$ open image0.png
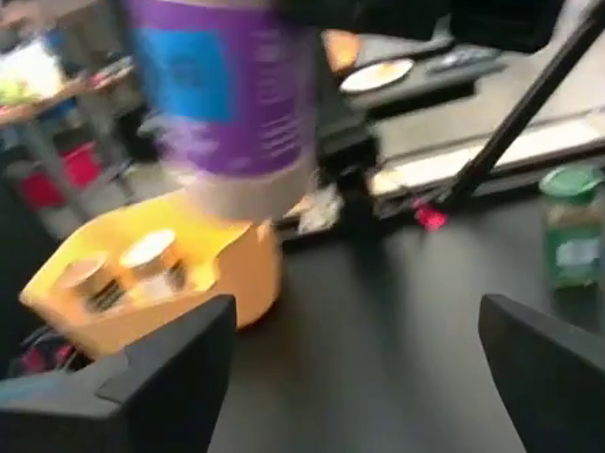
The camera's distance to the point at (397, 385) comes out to 15.0 inches.
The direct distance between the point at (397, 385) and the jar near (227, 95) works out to 13.1 inches.
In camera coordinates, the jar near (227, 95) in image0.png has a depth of 4.6 inches.
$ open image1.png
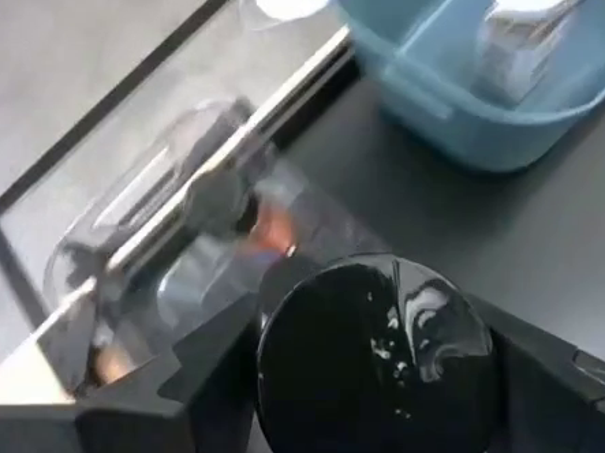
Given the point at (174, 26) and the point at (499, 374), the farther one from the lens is the point at (174, 26).
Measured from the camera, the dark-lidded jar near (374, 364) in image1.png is 3.0 inches away.
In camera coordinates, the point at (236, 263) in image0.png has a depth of 18.6 inches.
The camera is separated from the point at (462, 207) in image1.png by 13.3 inches.
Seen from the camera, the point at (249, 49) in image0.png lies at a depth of 4.3 inches.
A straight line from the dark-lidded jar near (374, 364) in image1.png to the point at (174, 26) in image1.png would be 72.4 inches long.
